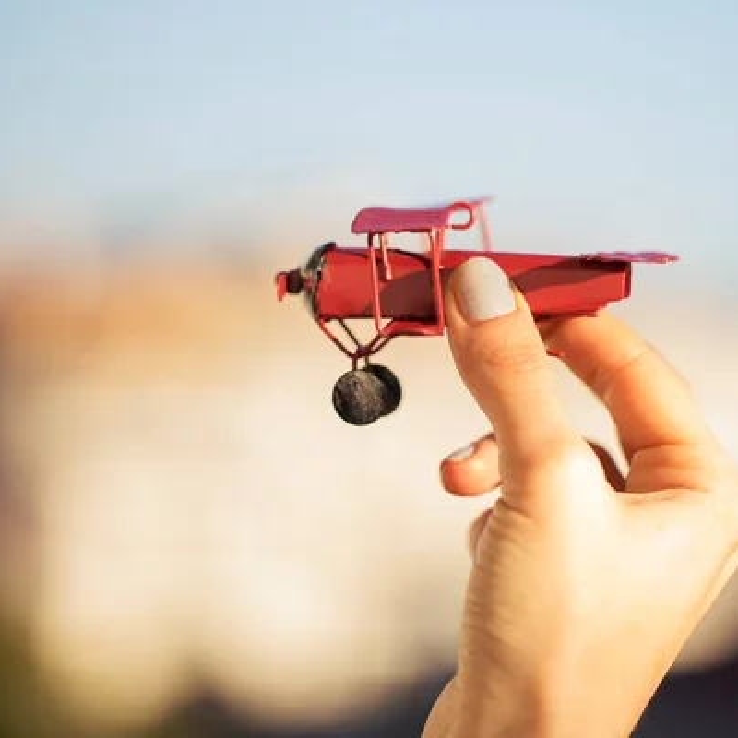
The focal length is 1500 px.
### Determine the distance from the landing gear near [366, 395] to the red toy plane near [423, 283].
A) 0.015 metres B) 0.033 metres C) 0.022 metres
B) 0.033 metres

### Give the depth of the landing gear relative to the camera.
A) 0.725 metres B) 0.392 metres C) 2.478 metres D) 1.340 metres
B) 0.392 metres

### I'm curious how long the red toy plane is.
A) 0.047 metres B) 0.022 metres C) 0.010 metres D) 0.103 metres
D) 0.103 metres

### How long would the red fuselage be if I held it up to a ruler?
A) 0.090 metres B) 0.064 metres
A) 0.090 metres

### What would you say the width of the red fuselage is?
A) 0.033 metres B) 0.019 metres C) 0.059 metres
B) 0.019 metres

